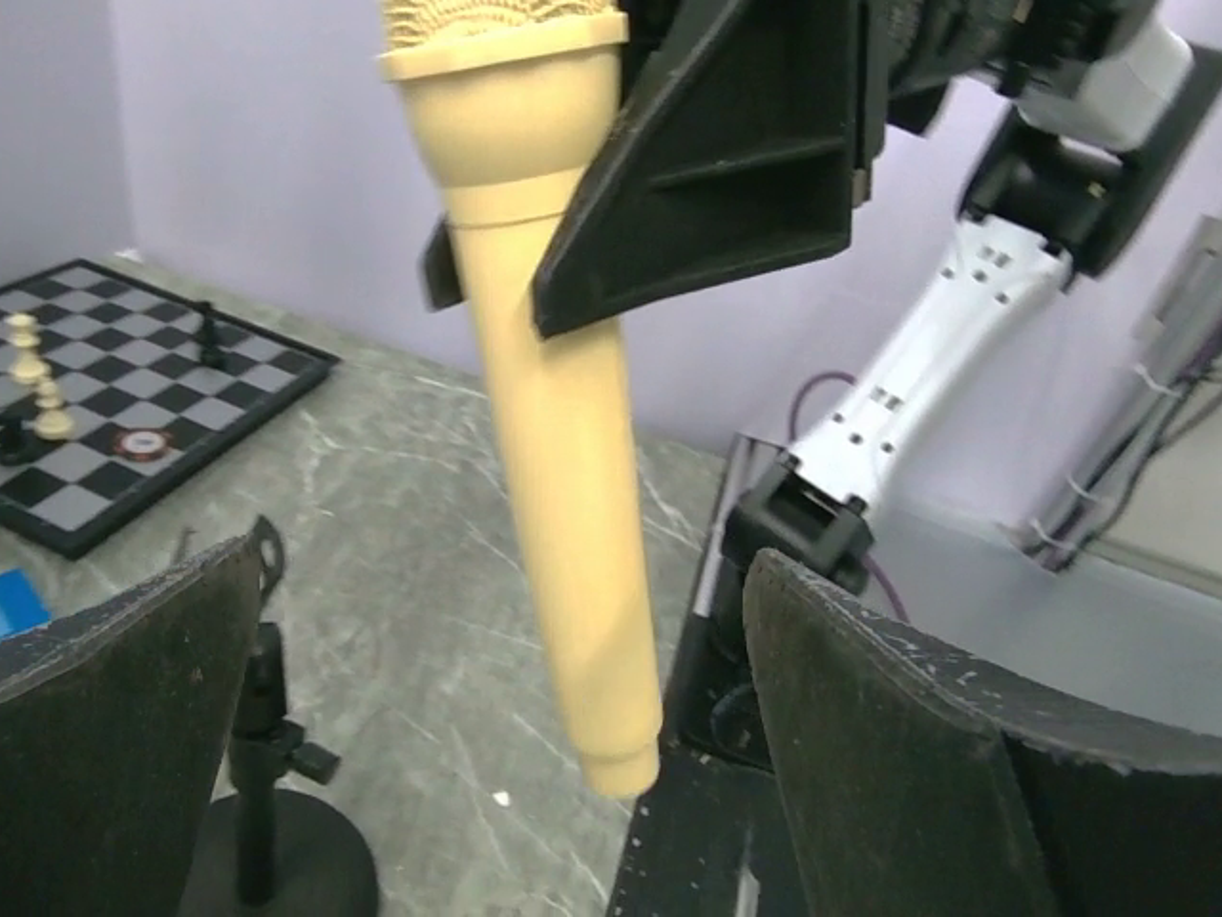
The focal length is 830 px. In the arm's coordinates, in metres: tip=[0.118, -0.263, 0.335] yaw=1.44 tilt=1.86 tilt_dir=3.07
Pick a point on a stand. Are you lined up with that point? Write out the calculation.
Stand: pixel (252, 765)
Where the gripper would land if it went straight down: below the picture
Offset right in the picture ≈ -0.068 m
Offset up in the picture ≈ 0.076 m
Picture right, in the arm's axes = (cos(yaw), sin(yaw)) = (cos(1.44), sin(1.44)) = (0.130, 0.991)
Picture up, in the arm's axes = (-sin(yaw), cos(yaw)) = (-0.991, 0.130)
Move = offset right × picture right + offset up × picture up = -0.068 × (0.130, 0.991) + 0.076 × (-0.991, 0.130) = (-0.084, -0.058) m
Target = tip + move = (0.118, -0.263) + (-0.084, -0.058) = (0.034, -0.321) m
Length of the move = √((-0.084)² + (-0.058)²) = 0.102 m
Lined up (within 0.02 m)? 0.102 ≥ 0.02, so no
